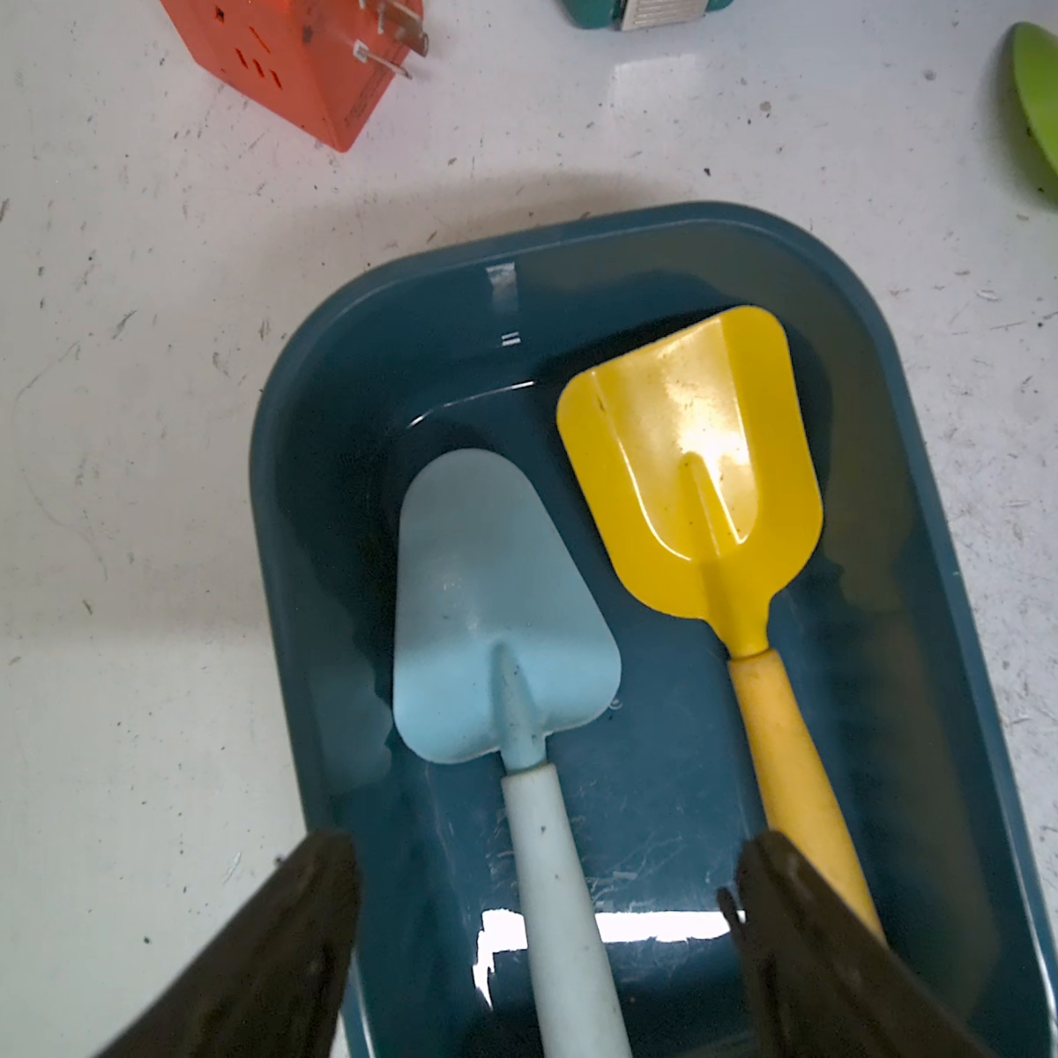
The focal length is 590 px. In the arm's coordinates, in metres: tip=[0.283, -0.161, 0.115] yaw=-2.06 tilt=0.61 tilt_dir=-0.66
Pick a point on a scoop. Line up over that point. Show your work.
Scoop: pixel (506, 659)
Spot straight below the gripper: (515, 739)
Offset right in the picture ~ -0.003 m
Offset up in the picture ~ 0.023 m
Picture right, in the arm's axes = (cos(yaw), sin(yaw)) = (cos(-2.06), sin(-2.06)) = (-0.470, -0.883)
Picture up, in the arm's axes = (-sin(yaw), cos(yaw)) = (0.883, -0.470)
Move = offset right * picture right + offset up * picture up = -0.003 * (-0.470, -0.883) + 0.023 * (0.883, -0.470) = (0.022, -0.008) m
New position = tip + move = (0.283, -0.161) + (0.022, -0.008) = (0.305, -0.169) m
Length of the move = sqrt(0.022**2 + (-0.008)**2) = 0.023 m
Already lined up (within 0.02 m)? 0.023 >= 0.02, so no
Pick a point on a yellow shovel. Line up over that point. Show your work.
Yellow shovel: pixel (682, 420)
Spot straight below the gripper: (515, 739)
Offset right in the picture ~ 0.050 m
Offset up in the picture ~ 0.091 m
Picture right, in the arm's axes = (cos(yaw), sin(yaw)) = (cos(-2.06), sin(-2.06)) = (-0.470, -0.883)
Picture up, in the arm's axes = (-sin(yaw), cos(yaw)) = (0.883, -0.470)
Move = offset right * picture right + offset up * picture up = 0.050 * (-0.470, -0.883) + 0.091 * (0.883, -0.470) = (0.057, -0.087) m
New position = tip + move = (0.283, -0.161) + (0.057, -0.087) = (0.340, -0.248) m
Length of the move = sqrt(0.057**2 + (-0.087)**2) = 0.104 m
Already lined up (within 0.02 m)? 0.104 >= 0.02, so no
